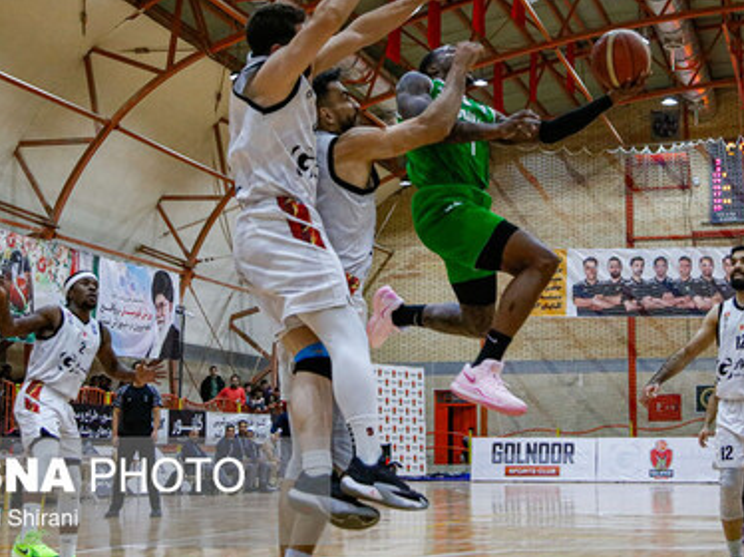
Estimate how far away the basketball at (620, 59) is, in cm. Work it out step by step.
Edges: (620, 28), (620, 89)
Real span ≈ 30.3 cm
Apparent span = 89 - 28 = 61 px
Focal length ≈ 1100 px
Distance = focal length × real span / apparent span = 1100 × 30.3 / 61 = 546.4 cm
